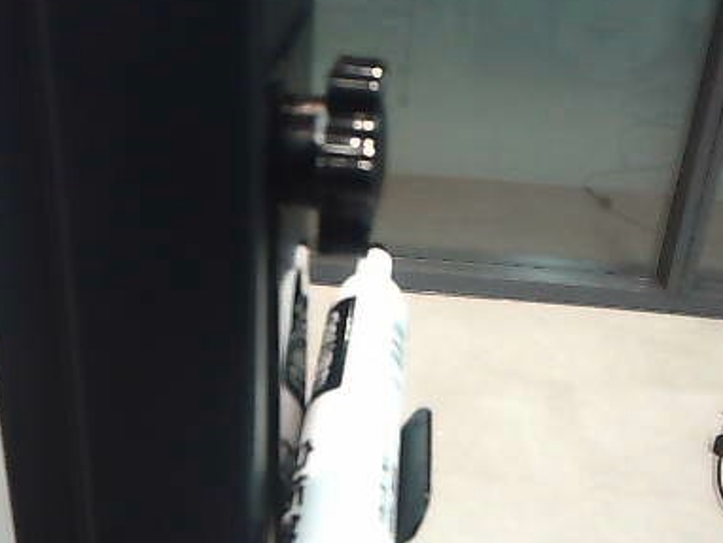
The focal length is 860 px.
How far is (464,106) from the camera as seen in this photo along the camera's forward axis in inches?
70.38

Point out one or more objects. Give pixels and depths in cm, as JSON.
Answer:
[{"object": "white pen", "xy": [337, 525], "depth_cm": 10.2}]

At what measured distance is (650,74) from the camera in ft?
5.714

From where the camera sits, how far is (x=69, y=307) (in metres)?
0.086

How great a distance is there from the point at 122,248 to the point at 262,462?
2.8 cm

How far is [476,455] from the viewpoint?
148.0cm

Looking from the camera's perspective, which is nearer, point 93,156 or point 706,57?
point 93,156

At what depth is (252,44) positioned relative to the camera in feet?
0.237

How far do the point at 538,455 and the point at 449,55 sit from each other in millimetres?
800

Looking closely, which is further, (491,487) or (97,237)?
(491,487)

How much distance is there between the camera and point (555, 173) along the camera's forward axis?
1.850m

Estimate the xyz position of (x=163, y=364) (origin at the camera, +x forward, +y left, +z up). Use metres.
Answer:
(0.084, 0.019, -0.009)

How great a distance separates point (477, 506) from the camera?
4.491ft

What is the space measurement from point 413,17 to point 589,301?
749 mm

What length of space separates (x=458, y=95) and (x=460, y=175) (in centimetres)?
17.6

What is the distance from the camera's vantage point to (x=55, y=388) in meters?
0.093

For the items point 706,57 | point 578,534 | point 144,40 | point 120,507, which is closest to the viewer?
point 144,40

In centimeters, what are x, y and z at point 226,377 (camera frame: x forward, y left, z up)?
(8.3, 1.3, -1.0)
